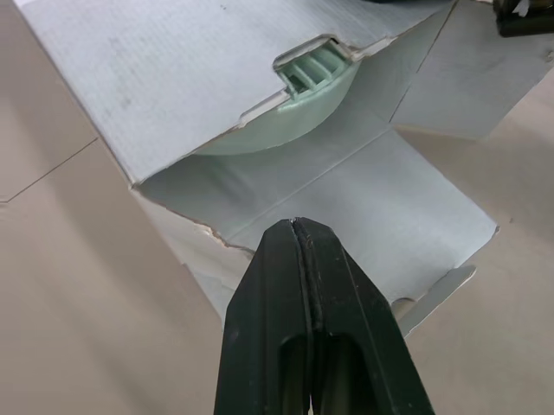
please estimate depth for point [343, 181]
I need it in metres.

0.199 m

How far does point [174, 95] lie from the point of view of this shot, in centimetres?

11.5 cm

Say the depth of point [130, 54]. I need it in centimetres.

12.3 cm

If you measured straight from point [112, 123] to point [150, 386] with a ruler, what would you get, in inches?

4.5 in

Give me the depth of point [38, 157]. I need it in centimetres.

20.3 cm

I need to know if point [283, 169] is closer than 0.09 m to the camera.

no

